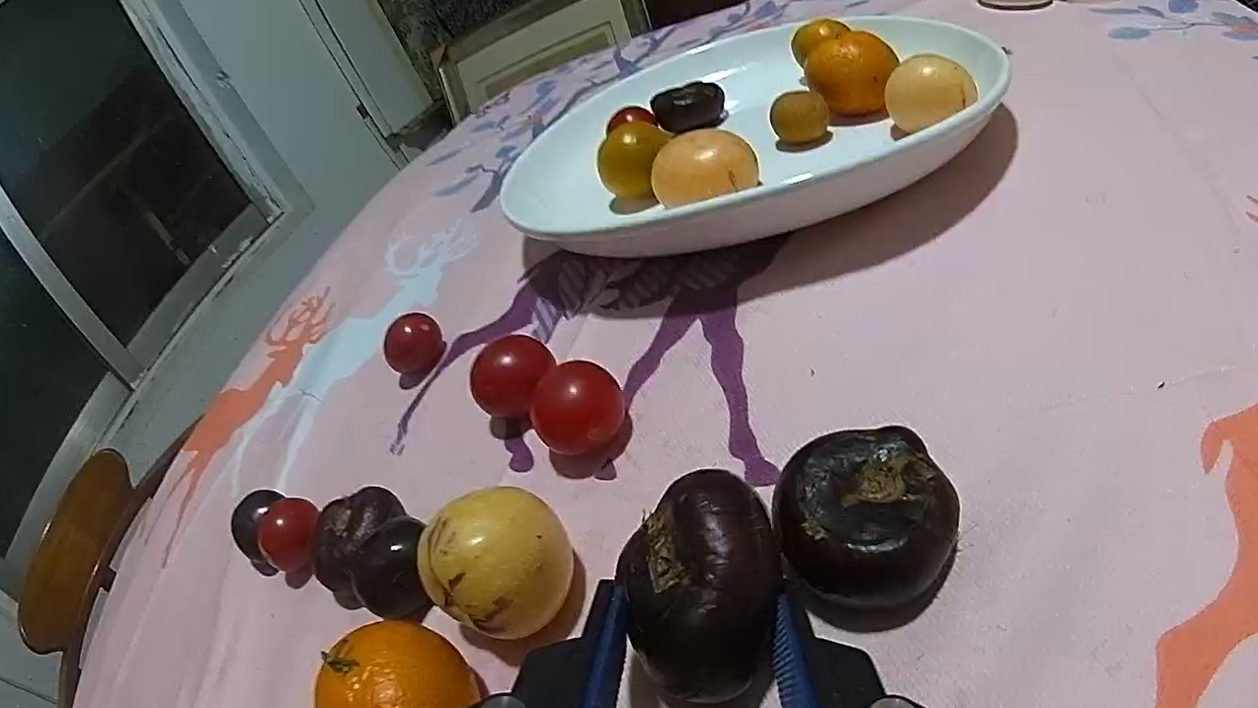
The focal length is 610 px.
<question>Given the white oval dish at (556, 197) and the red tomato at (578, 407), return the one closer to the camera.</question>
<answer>red tomato</answer>
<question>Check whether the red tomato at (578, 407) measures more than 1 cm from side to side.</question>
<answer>yes</answer>
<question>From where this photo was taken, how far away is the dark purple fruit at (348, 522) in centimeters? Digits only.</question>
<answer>18.5</answer>
